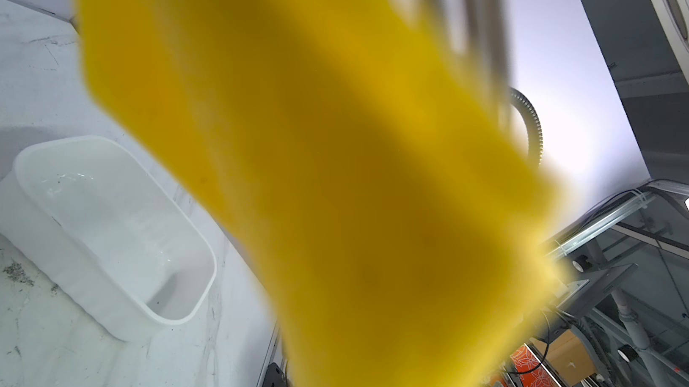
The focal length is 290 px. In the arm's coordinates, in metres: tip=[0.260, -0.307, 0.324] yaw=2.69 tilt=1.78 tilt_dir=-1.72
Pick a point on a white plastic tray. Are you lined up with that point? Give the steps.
White plastic tray: pixel (79, 208)
Going straight down, the gripper lands: below the picture
Offset right in the picture ≈ -0.187 m
Offset up in the picture ≈ 0.285 m
Picture right, in the arm's axes = (cos(yaw), sin(yaw)) = (cos(2.69), sin(2.69)) = (-0.900, 0.436)
Picture up, in the arm's axes = (-sin(yaw), cos(yaw)) = (-0.436, -0.900)
Move = offset right * picture right + offset up * picture up = -0.187 * (-0.900, 0.436) + 0.285 * (-0.436, -0.900) = (0.044, -0.338) m
Goal = tip + move = (0.260, -0.307) + (0.044, -0.338) = (0.304, -0.645) m
Distance to move = sqrt(0.044^2 + (-0.338)^2) = 0.341 m
Lined up (within 0.02 m)? 0.341 >= 0.02, so no
